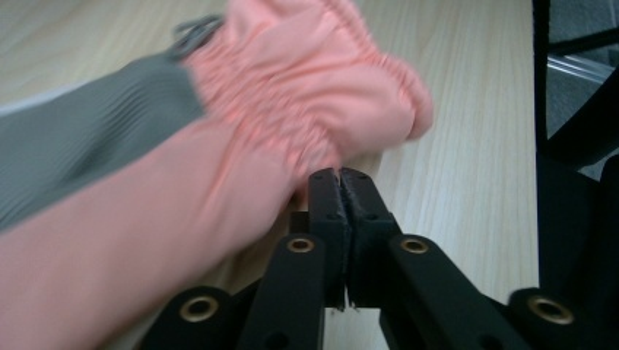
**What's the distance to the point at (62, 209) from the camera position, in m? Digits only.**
0.086

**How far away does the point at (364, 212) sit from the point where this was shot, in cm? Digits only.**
8.0

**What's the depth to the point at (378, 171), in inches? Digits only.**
5.7

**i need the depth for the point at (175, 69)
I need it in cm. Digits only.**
13.3

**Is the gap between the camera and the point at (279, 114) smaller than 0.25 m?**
yep

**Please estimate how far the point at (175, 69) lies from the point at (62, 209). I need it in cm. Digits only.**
7.3

